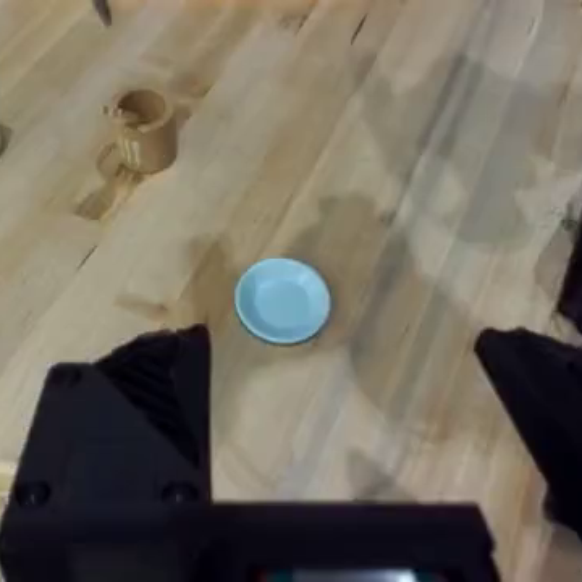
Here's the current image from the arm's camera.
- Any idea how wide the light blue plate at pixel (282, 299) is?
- ~0.080 m
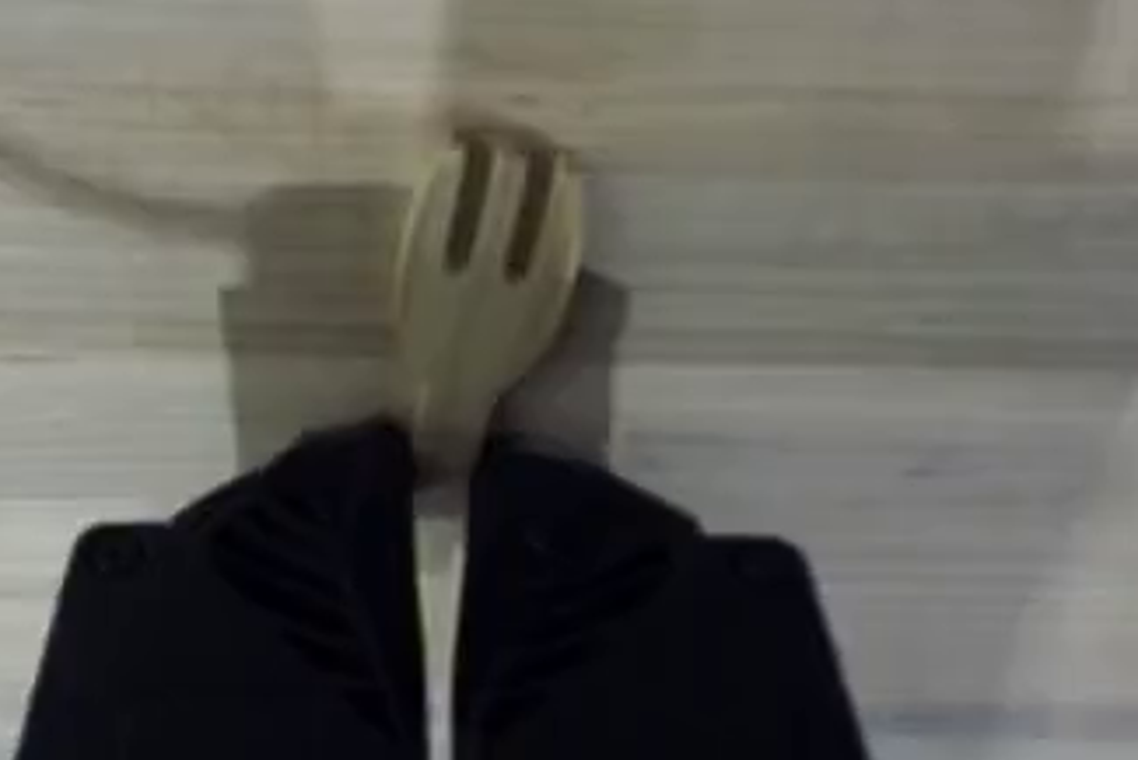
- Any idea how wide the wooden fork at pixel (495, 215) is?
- ~0.024 m
